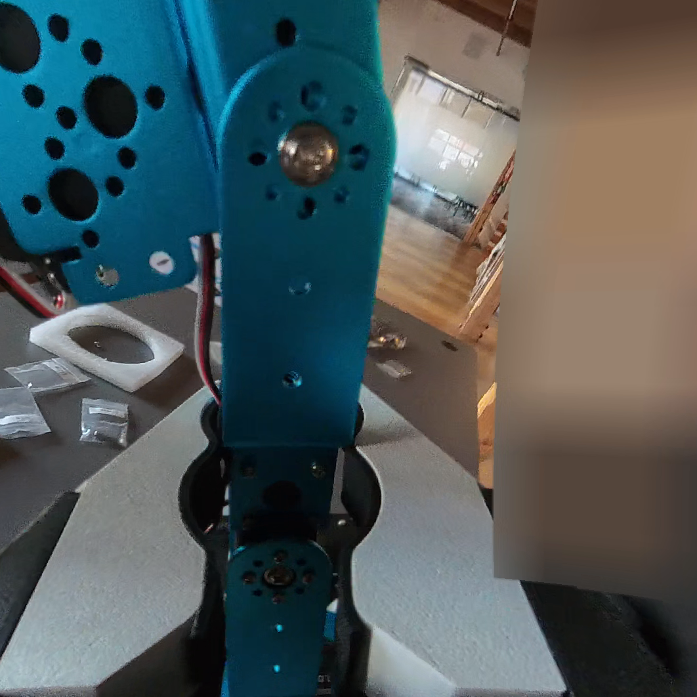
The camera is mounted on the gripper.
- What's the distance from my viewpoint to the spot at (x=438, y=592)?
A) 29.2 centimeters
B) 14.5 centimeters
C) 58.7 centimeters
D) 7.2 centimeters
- D
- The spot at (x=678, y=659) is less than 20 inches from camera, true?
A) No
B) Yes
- B
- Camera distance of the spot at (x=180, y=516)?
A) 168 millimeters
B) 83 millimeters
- B
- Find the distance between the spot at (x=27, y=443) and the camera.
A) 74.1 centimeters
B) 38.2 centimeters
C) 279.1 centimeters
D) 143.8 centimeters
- B
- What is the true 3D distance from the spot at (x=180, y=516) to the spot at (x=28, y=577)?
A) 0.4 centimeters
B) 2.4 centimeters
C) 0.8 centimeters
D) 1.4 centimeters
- B
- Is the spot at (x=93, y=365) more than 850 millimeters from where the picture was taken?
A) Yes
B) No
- B
